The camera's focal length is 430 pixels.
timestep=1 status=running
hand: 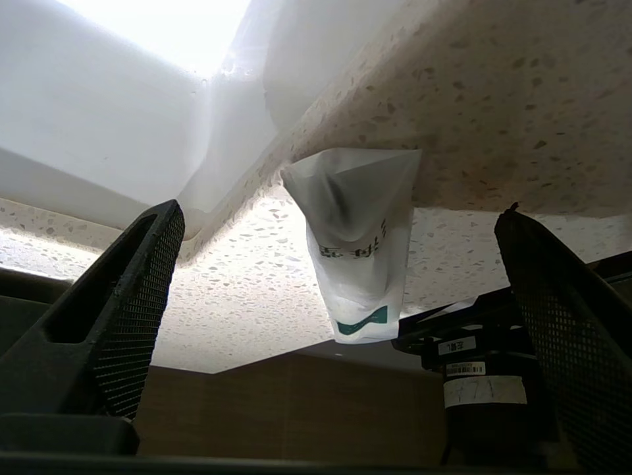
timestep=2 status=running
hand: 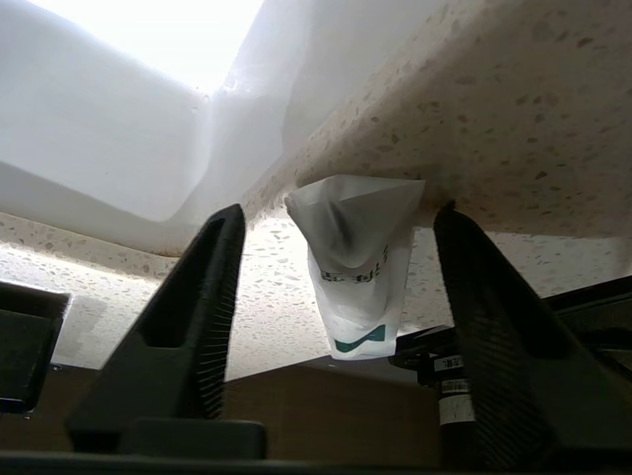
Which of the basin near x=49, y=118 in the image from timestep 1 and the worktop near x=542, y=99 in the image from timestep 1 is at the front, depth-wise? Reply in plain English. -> The worktop is closer to the camera.
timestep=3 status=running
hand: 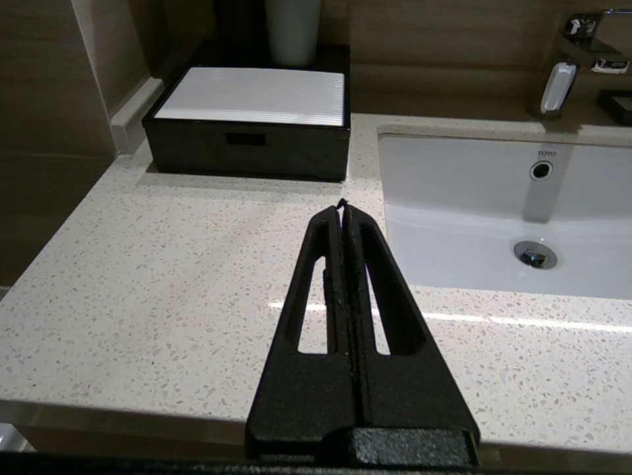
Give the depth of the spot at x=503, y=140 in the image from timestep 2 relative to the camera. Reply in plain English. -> About 10.0cm.
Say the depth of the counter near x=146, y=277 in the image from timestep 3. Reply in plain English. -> The depth is 35.8cm.
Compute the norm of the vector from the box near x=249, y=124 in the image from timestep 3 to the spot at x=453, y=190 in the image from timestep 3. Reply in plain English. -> I'd say 34.2cm.
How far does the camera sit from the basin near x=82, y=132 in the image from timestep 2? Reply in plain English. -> 20.2cm or so.
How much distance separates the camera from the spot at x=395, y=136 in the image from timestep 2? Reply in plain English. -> That's 10.2cm.
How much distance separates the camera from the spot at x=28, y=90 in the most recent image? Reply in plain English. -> The depth is 45.7cm.
